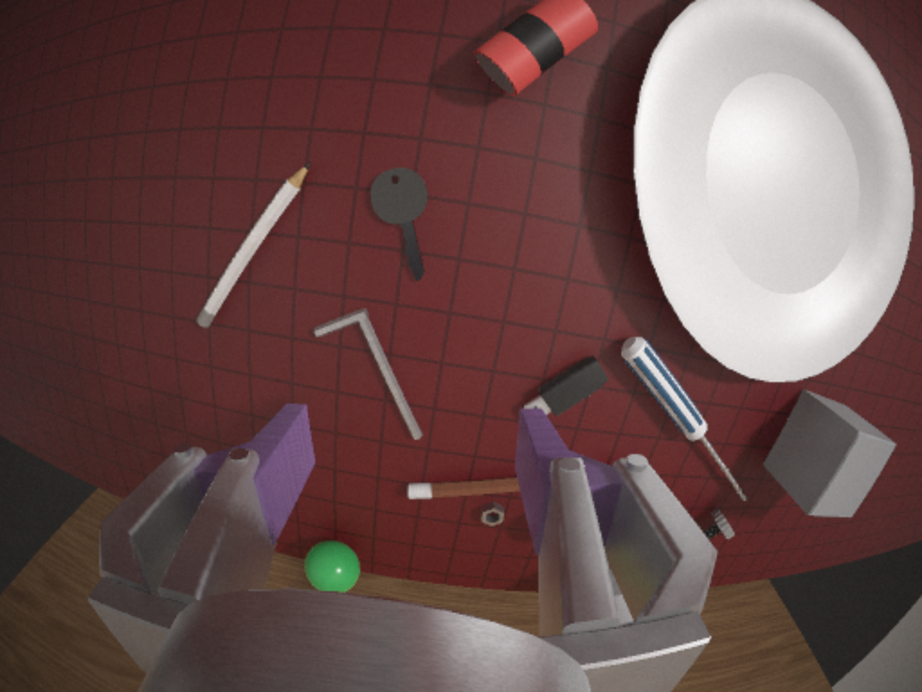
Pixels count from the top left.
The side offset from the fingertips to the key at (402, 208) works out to 1.1 centimeters to the left.
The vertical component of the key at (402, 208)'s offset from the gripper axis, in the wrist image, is 6.1 centimeters up.
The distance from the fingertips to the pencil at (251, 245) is 13.5 centimeters.
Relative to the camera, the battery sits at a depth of 13.7 centimeters.
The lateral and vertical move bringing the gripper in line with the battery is 4.4 centimeters to the right and 13.1 centimeters up.
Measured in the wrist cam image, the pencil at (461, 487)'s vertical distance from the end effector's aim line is 8.8 centimeters down.
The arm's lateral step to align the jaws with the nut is 3.5 centimeters to the right.
